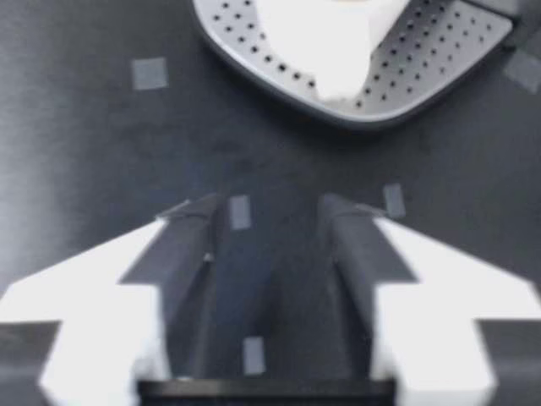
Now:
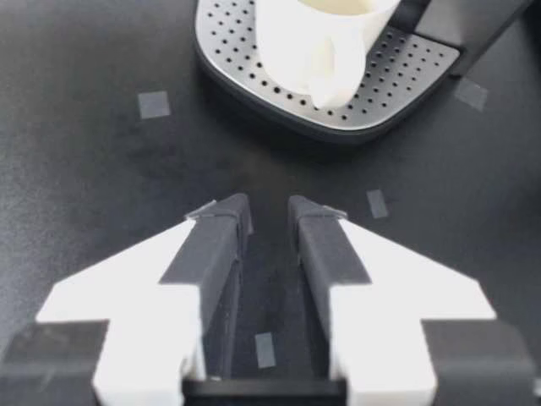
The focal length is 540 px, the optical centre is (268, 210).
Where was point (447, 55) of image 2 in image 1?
[496, 27]
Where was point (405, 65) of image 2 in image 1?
[441, 40]
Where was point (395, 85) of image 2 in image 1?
[425, 64]
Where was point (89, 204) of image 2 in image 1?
[74, 186]
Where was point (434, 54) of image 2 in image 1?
[479, 26]
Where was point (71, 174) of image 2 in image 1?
[56, 152]
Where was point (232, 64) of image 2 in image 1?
[231, 35]
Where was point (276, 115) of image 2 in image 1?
[282, 97]
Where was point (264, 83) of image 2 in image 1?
[267, 58]
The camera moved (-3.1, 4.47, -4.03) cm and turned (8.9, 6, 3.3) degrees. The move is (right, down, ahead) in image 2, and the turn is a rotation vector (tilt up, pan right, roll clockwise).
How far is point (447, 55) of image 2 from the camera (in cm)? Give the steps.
In image 1: (496, 27)
Lens distortion: small
With the camera's turn undone = (496, 27) rotated by (-8.9, -6, -3.3) degrees = (417, 111)
Disparity in y = 111 - 55 = 56 px
Pixels from centre = 111 - 210 = -99 px
Depth = (focal length * move down - pixels from centre * move ahead) / disparity = (540 * 4.47 - (-99) * (-4.03)) / 56 = (2413.8 - 398.97) / 56 = 2014.83 / 56 = 36.0 cm
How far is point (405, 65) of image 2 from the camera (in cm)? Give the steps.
In image 1: (441, 40)
Lens distortion: small
With the camera's turn undone = (441, 40) rotated by (-8.9, -6, -3.3) degrees = (368, 124)
Disparity in y = 124 - 65 = 59 px
Pixels from centre = 124 - 210 = -86 px
Depth = (focal length * move down - pixels from centre * move ahead) / disparity = (540 * 4.47 - (-86) * (-4.03)) / 59 = (2413.8 - 346.58) / 59 = 2067.22 / 59 = 35.0 cm
